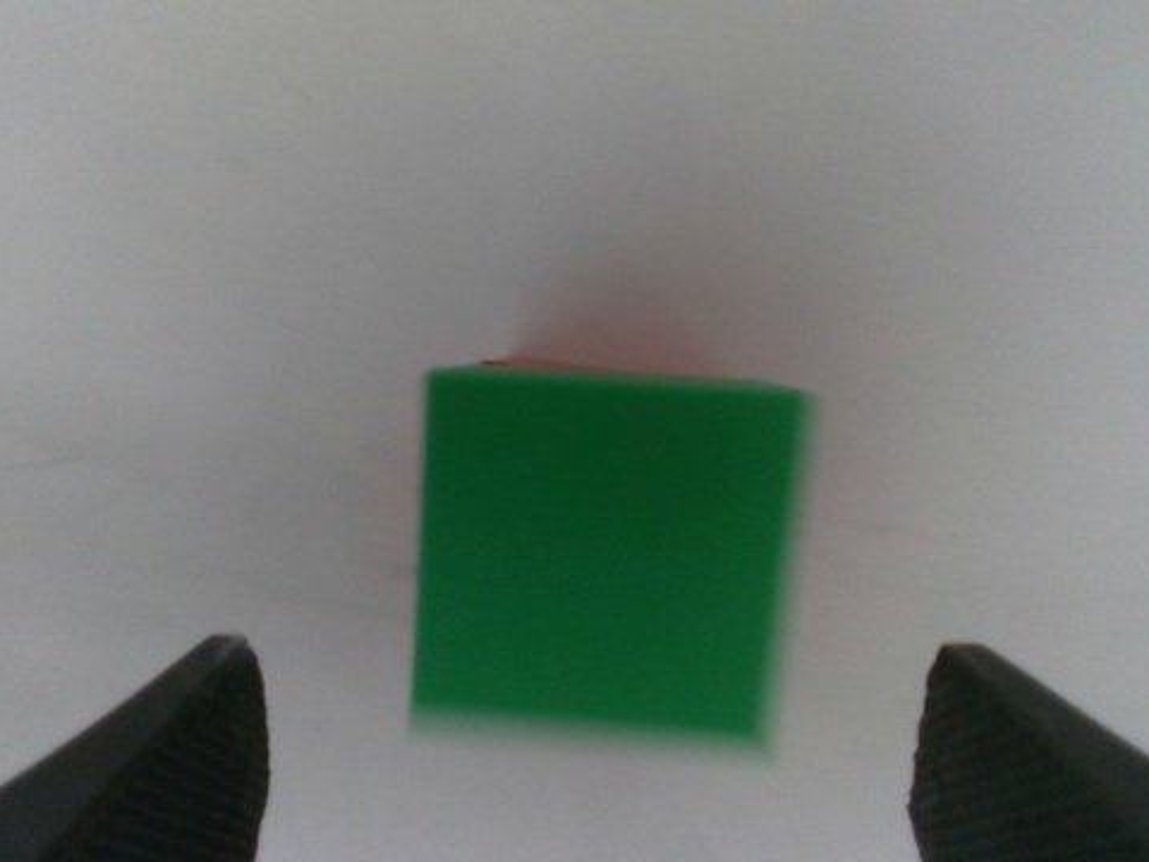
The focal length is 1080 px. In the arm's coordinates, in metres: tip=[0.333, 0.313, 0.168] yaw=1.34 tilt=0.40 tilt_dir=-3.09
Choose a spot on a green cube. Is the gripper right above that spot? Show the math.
Green cube: pixel (609, 551)
Going straight down, the gripper lands at: (609, 651)
Error right in the image ≈ -0.001 m
Error up in the image ≈ 0.015 m
Image right, in the arm's axes = (cos(yaw), sin(yaw)) = (cos(1.34), sin(1.34)) = (0.229, 0.973)
Image up, in the arm's axes = (-sin(yaw), cos(yaw)) = (-0.973, 0.229)
Move = error right × image right + error up × image up = -0.001 × (0.229, 0.973) + 0.015 × (-0.973, 0.229) = (-0.015, 0.002) m
New position = tip + move = (0.333, 0.313) + (-0.015, 0.002) = (0.318, 0.315) m
Length of the move = √((-0.015)² + 0.002²) = 0.015 m
Lined up (within 0.02 m)? 0.015 < 0.02, so yes
